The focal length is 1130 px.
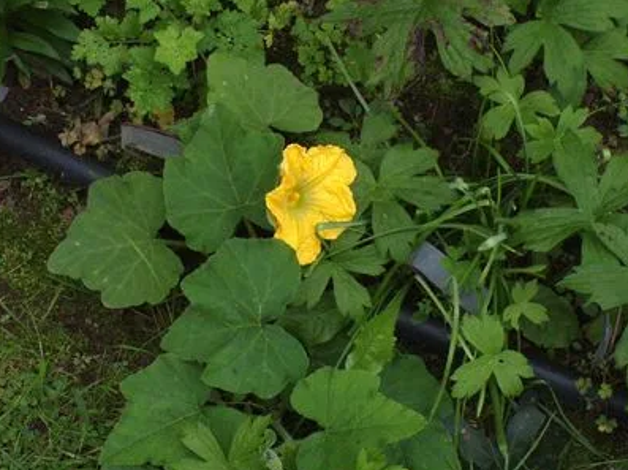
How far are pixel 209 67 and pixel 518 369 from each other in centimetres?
110

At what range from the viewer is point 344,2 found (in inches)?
122

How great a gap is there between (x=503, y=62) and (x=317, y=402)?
1.12 meters

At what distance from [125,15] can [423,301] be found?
45.0 inches

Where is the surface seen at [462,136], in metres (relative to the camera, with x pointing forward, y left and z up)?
(3.22, -0.43, 0.28)

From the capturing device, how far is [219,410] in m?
2.82

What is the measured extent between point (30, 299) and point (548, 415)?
1445 mm

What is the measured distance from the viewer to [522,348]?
3136 mm

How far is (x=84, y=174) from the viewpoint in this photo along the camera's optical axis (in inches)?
122

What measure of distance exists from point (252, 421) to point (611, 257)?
3.22ft

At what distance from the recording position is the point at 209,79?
2.90m

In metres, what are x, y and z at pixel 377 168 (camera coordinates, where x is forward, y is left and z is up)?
(2.93, -0.16, 0.17)

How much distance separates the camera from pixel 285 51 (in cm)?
325

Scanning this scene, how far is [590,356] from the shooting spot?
3.10 meters

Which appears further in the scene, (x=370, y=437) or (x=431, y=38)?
(x=431, y=38)

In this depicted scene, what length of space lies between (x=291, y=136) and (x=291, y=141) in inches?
0.6

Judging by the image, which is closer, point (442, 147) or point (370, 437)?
point (370, 437)

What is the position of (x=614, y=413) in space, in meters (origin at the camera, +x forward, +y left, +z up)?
(3.07, -0.81, -0.48)

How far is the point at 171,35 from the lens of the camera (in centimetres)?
293

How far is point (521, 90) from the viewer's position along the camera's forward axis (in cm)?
295
